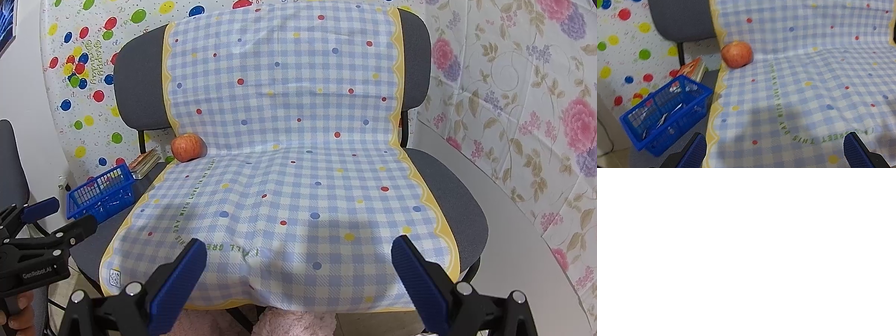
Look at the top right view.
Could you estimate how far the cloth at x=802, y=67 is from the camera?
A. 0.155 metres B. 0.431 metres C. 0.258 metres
B
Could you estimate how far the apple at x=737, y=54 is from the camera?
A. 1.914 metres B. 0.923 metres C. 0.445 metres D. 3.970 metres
C
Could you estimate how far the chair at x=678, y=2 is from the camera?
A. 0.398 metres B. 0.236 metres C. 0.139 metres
A
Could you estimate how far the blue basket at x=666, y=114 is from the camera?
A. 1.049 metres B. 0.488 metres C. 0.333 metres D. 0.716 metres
C
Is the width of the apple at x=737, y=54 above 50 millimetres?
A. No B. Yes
B
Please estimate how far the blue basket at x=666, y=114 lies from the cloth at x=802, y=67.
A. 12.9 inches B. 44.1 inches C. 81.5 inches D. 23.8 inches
A
